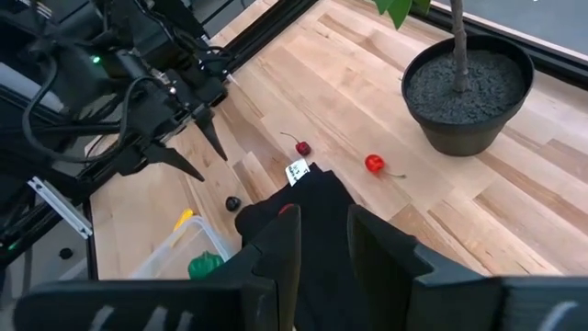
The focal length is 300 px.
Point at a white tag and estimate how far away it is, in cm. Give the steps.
Location: (297, 169)
Edge pixels: (288, 178), (306, 162)
Apparent size = √((306 - 288)² + (178 - 162)²) = 24 px
Physical size ≈ 3.8 cm
Depth = focal length · physical size / apparent size = 300 · 3.8 / 24 = 47.5 cm
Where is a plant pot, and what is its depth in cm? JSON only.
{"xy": [457, 139], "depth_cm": 31.8}
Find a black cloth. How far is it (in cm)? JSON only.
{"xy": [332, 304], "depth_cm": 34.3}
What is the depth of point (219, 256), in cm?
41.0
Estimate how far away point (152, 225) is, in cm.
53.6
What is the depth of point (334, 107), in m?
0.495
